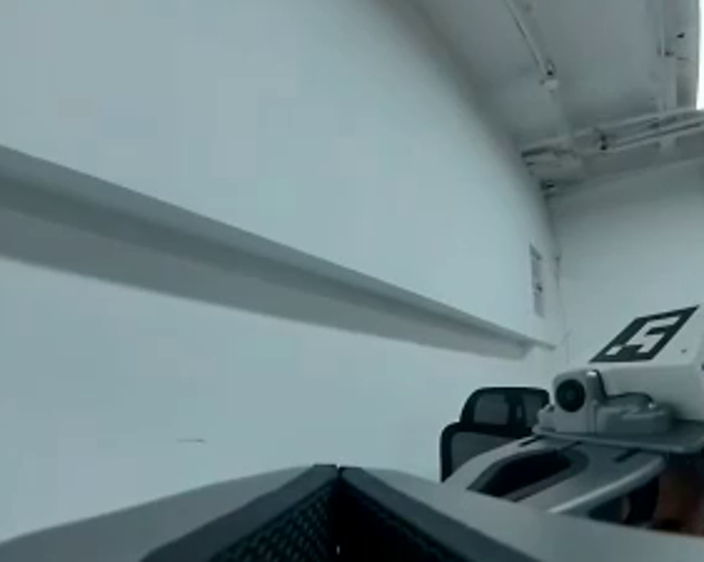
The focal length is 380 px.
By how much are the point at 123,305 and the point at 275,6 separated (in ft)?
3.379

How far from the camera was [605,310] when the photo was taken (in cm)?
308.9

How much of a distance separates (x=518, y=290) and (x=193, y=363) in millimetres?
2153

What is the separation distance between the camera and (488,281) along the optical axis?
200.1cm

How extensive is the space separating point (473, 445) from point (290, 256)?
3.132ft

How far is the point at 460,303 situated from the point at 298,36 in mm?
1278

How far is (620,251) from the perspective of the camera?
3.111 m

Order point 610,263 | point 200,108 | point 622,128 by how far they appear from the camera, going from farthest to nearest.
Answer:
point 610,263, point 622,128, point 200,108

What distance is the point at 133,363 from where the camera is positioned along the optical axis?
74.8 cm

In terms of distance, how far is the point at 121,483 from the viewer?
0.675 metres

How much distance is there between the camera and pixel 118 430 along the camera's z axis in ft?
2.284

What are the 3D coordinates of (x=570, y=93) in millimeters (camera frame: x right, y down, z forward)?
(1677, -1437, 2526)

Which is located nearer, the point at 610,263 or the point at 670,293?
the point at 670,293

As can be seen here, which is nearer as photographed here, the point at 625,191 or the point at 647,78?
the point at 647,78

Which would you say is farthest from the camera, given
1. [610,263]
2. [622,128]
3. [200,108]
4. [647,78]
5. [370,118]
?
[610,263]

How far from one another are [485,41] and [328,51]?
1435 mm

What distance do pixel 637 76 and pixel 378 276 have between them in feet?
8.855

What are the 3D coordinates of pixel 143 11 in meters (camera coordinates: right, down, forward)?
(-0.483, -0.644, 0.711)

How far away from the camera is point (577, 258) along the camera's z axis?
10.985 feet

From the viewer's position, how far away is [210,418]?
2.843 ft

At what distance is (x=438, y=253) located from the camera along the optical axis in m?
1.605

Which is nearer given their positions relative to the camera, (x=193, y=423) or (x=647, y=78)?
(x=193, y=423)

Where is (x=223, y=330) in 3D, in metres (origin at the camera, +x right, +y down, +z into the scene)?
(-0.332, 0.129, 0.936)
